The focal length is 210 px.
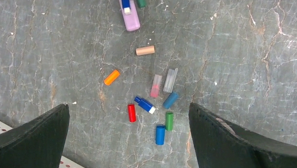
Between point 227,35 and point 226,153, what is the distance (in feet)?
0.932

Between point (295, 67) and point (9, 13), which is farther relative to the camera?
point (9, 13)

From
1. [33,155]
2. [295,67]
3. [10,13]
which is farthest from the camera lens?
[10,13]

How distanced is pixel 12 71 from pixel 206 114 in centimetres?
41.1

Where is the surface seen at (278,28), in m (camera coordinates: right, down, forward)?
(0.200, -0.086, 0.331)

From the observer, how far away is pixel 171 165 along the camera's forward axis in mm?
379

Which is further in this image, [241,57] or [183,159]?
[183,159]

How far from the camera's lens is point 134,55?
360 millimetres

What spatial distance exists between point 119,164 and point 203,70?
0.759 feet

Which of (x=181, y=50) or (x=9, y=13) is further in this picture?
(x=9, y=13)

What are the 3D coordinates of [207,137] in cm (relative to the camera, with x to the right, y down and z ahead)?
(3.2, 2.9, 11.5)

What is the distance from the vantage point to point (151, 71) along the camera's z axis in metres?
0.360

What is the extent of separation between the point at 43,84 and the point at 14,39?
0.106 meters

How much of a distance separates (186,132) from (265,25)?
0.704ft

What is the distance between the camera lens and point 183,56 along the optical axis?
0.351 metres

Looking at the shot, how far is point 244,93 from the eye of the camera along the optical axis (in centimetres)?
34.9

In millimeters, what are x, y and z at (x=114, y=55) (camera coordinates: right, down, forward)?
(-61, -51, 363)

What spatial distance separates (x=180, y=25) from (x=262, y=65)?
14.5 cm

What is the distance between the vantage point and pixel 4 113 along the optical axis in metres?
0.403

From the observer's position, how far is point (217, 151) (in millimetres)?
103

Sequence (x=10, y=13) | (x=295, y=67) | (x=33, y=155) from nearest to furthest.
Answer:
1. (x=33, y=155)
2. (x=295, y=67)
3. (x=10, y=13)

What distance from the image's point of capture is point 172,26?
0.347 m

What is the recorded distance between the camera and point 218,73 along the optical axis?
0.349m
